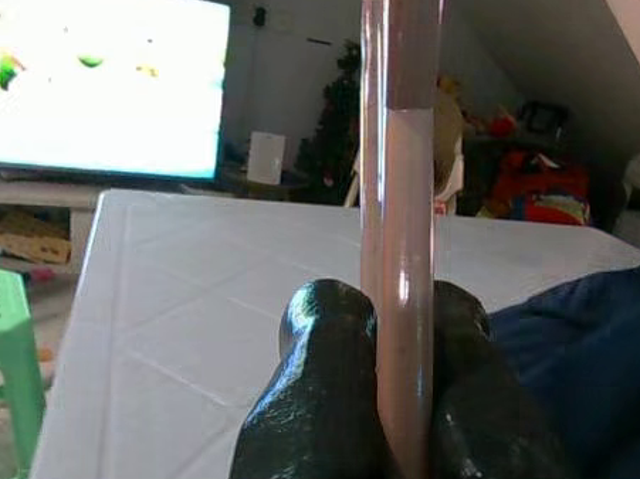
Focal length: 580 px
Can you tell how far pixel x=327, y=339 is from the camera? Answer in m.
0.075 metres or so.
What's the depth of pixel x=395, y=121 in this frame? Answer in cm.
That's 7.7 centimetres.
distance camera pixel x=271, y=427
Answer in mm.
Estimated at 63 millimetres.
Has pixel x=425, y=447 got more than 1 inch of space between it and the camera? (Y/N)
Y
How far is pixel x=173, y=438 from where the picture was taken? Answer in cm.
The depth is 27.6 centimetres.
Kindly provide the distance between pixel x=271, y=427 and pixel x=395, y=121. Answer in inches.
Around 1.7 inches, point to point.
